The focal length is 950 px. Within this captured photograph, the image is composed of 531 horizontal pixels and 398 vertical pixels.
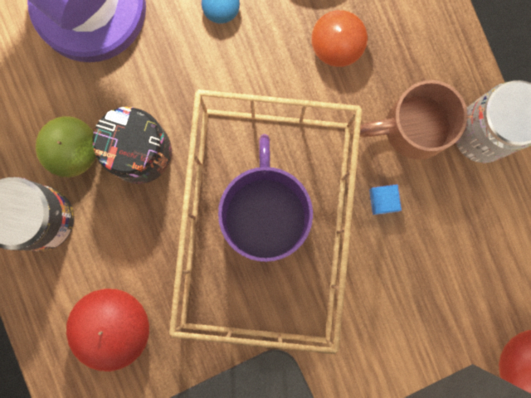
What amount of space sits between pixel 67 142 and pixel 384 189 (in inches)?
12.51

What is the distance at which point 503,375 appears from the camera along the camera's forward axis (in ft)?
3.033

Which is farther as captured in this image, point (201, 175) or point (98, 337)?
point (201, 175)

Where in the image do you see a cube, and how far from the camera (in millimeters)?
(385,199), 951 millimeters

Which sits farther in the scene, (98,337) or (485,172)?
(485,172)

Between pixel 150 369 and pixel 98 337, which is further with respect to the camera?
pixel 150 369

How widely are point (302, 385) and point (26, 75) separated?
429mm

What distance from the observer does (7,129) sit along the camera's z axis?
3.220 feet

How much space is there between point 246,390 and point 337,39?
1.190 feet

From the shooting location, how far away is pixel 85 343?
0.897 metres

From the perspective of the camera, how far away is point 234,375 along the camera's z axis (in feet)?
3.136

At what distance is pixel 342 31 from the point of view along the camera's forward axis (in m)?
0.931

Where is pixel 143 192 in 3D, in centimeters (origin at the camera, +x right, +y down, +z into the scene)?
(-12.6, -0.6, 97.8)

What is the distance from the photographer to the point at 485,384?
2.467ft

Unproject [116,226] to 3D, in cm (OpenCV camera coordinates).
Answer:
(-15.4, 2.9, 97.5)

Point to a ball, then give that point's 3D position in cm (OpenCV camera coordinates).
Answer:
[339,38], at (7.3, -15.8, 93.1)

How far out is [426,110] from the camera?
97.9 centimetres

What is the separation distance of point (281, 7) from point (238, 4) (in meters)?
0.052

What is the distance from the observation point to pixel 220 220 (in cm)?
86.5
